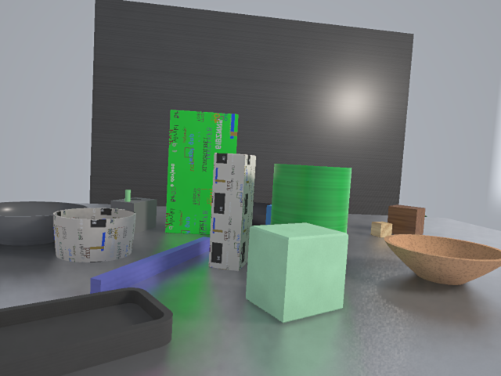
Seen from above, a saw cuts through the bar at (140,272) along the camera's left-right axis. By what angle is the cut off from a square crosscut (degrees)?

20 deg

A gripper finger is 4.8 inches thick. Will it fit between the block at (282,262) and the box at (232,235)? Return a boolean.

False

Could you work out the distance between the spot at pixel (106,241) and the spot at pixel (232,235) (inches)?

5.1 inches

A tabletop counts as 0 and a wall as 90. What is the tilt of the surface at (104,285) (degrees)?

90 deg

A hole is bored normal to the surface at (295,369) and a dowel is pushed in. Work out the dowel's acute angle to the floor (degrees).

90 deg

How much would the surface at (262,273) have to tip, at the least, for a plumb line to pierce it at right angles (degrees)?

90 deg

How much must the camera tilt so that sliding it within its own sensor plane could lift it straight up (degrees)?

4 deg

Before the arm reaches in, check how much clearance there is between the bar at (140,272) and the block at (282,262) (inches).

3.8 inches

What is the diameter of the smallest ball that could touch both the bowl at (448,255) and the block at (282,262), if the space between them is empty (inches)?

4.2 inches

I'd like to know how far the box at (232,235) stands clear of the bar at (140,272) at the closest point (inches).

1.1 inches

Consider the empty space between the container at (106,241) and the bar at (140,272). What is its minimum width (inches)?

2.0 inches

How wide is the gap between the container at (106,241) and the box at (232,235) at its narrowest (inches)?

3.6 inches

